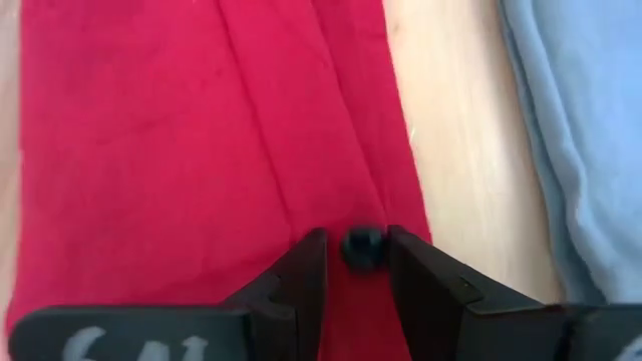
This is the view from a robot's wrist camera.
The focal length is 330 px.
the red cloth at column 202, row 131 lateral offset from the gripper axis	0.054 meters to the left
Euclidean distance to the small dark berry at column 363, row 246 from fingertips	0.005 meters
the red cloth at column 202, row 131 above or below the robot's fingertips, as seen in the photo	above
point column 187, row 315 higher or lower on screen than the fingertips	lower
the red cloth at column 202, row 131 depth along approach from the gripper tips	0.019 meters
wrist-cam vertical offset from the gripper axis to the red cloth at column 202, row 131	0.033 meters up
